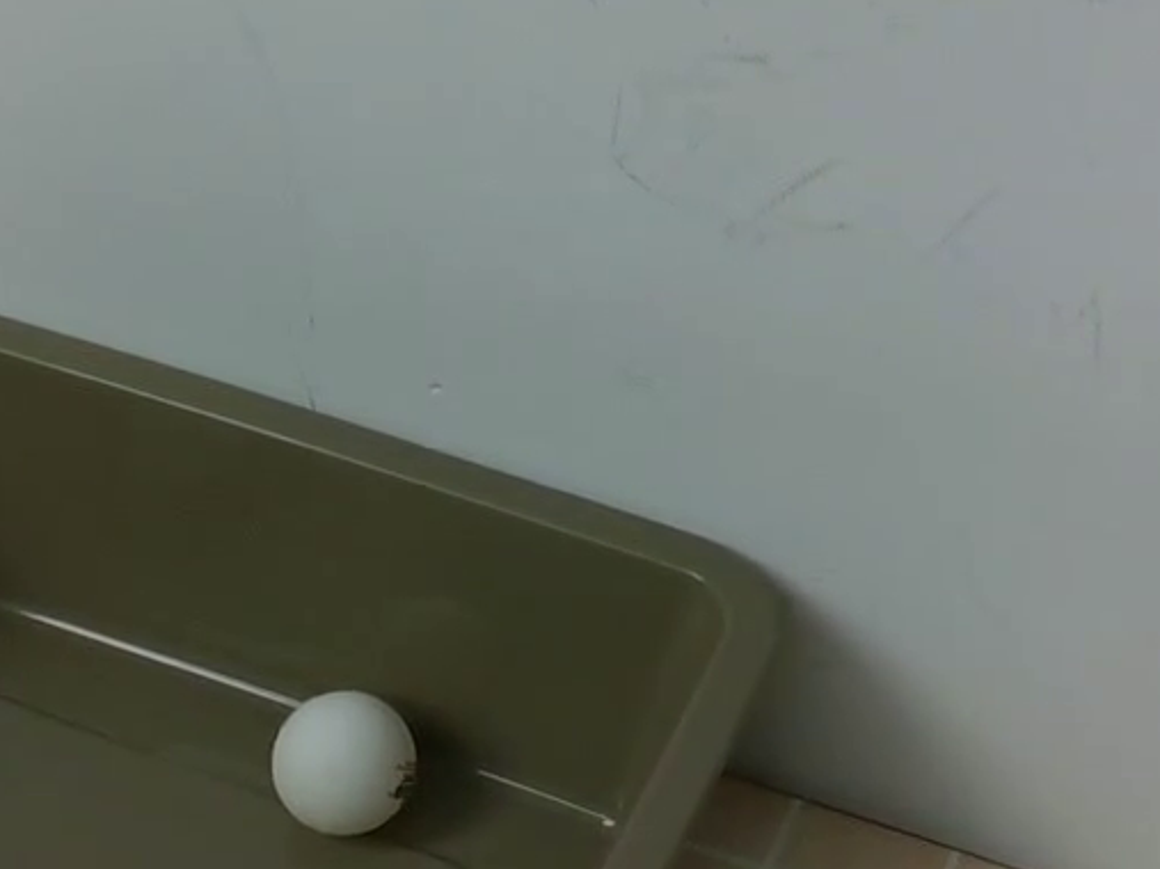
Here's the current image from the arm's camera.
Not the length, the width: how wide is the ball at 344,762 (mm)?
39 millimetres.
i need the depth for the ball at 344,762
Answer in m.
0.566 metres.
